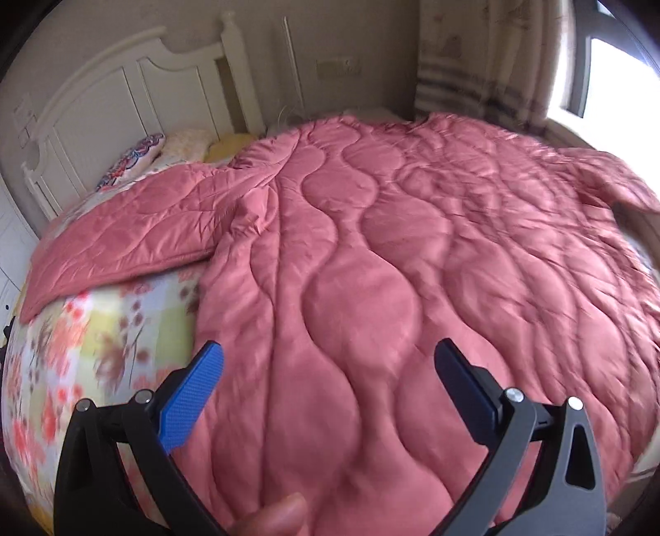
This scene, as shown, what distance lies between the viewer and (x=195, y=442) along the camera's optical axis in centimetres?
11.4

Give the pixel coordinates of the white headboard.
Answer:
[111, 107]

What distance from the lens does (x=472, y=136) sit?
0.329 m

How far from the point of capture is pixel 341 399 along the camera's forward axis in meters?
0.132

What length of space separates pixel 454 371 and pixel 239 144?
3.199ft

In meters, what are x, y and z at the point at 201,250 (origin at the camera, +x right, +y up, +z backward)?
(-0.124, 0.021, -0.226)

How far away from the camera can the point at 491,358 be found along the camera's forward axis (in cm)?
13.4

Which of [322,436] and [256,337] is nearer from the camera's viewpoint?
[322,436]

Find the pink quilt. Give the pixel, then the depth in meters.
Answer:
[371, 268], 0.190 meters

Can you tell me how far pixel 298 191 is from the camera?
0.903 ft

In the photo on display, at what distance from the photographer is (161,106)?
28.07 inches

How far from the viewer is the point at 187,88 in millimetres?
698

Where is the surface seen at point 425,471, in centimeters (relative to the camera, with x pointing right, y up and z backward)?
(5.4, -11.0, -10.0)

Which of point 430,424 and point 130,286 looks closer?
point 430,424

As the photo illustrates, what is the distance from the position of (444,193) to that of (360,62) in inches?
37.24

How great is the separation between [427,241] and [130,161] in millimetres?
914

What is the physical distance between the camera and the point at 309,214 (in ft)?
0.793

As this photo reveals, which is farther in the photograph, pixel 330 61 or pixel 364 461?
pixel 330 61

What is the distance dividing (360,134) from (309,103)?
0.734 metres

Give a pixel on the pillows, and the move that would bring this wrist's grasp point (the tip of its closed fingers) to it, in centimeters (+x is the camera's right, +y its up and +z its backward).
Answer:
(136, 157), offset (-65.1, 42.6, -48.6)
